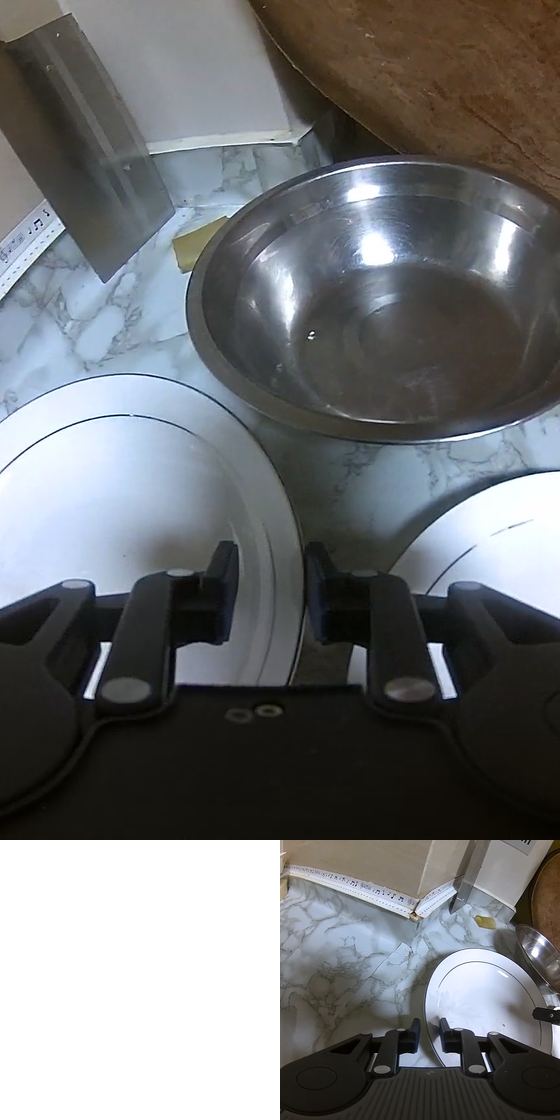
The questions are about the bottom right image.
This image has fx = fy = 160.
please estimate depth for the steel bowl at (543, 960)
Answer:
32.1 cm.
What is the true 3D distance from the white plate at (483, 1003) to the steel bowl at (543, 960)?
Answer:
26.2 cm.
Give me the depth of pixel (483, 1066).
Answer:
5.9 cm.
